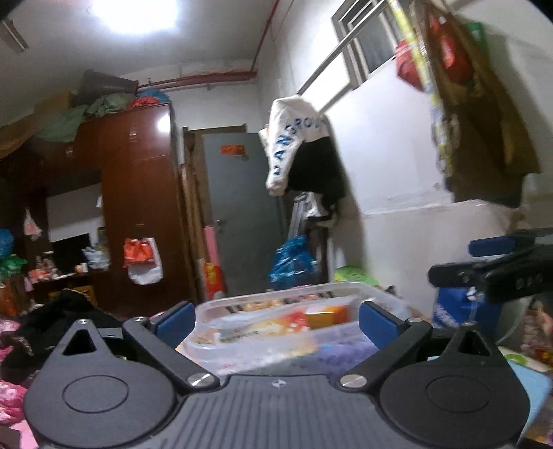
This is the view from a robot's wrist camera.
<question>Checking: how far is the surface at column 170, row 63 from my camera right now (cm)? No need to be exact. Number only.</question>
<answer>249</answer>
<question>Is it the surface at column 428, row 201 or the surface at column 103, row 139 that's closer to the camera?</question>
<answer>surface at column 428, row 201</answer>
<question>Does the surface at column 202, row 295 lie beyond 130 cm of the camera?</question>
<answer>Yes.</answer>
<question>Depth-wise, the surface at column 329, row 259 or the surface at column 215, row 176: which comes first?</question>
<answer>surface at column 329, row 259</answer>
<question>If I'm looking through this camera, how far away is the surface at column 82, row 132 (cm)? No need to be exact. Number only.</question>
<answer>196</answer>
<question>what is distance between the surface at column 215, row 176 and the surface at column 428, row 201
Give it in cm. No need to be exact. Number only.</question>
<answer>229</answer>
